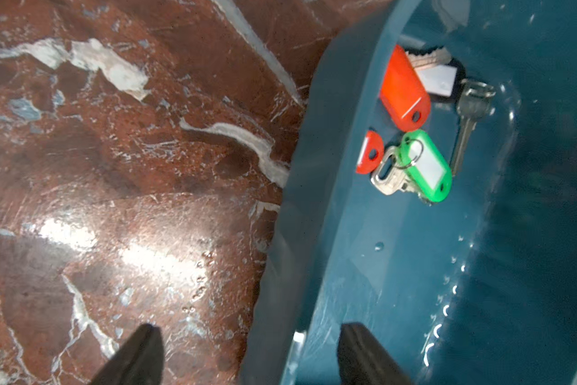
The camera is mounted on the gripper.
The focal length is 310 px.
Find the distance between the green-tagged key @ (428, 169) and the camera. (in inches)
Roughly 6.8 in
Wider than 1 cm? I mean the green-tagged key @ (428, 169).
Yep
